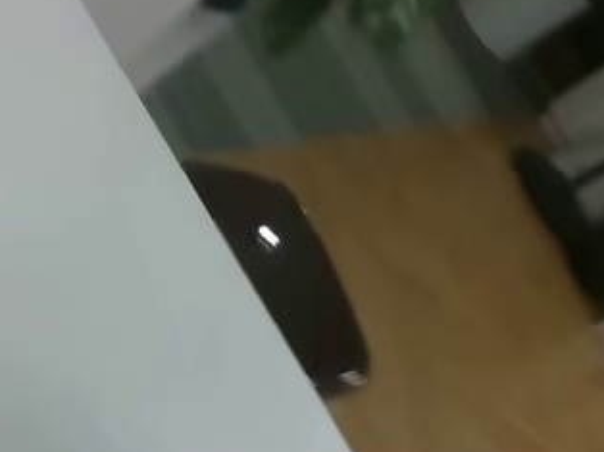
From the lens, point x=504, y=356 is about 9.6 feet away.
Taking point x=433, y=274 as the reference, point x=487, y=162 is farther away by 2.2 feet.
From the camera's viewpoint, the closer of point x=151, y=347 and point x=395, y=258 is point x=151, y=347.
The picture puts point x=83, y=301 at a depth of 1.9 feet.
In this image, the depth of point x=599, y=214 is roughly 13.9 feet.
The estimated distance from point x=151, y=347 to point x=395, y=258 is 7.1 feet.
